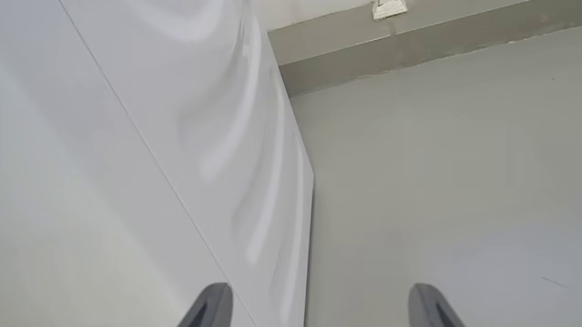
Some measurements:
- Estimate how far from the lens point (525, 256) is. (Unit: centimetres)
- Somewhere near 44.1 centimetres.
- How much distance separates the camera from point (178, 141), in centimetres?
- I'd say 27.9 centimetres.
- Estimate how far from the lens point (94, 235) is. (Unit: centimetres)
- Roughly 21.4 centimetres.
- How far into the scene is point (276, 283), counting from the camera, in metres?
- Maybe 0.397 metres.
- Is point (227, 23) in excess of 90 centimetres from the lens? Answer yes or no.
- No
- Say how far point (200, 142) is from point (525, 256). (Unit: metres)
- It's about 0.347 metres.
